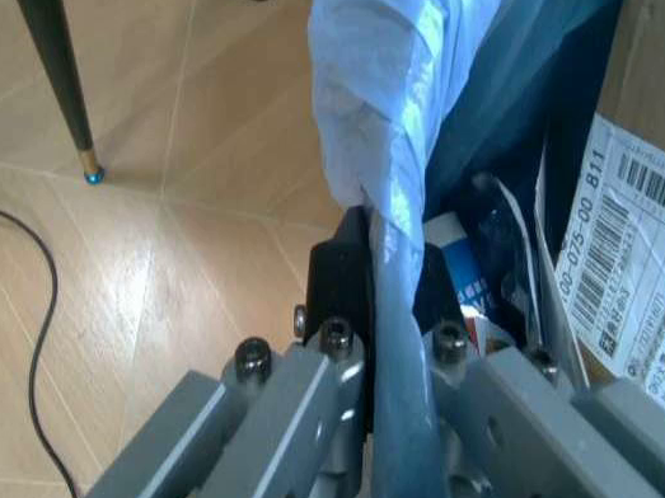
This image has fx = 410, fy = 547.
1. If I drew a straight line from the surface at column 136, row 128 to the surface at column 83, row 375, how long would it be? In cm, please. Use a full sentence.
The estimated distance from the surface at column 83, row 375 to the surface at column 136, row 128 is 34.8 cm.
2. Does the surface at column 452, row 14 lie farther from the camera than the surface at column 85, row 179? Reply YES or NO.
NO.
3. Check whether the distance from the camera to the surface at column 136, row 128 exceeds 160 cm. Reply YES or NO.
NO.
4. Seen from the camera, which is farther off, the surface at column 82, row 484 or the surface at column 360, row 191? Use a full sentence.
Between the surface at column 82, row 484 and the surface at column 360, row 191, the more distant from the lens is the surface at column 82, row 484.
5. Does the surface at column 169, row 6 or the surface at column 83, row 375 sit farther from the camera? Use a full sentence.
Of the surface at column 169, row 6 and the surface at column 83, row 375, the camera is farther from the surface at column 169, row 6.
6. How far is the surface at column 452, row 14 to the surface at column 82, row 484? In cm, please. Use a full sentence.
Measured point to point, the surface at column 452, row 14 and the surface at column 82, row 484 are 80.3 cm apart.
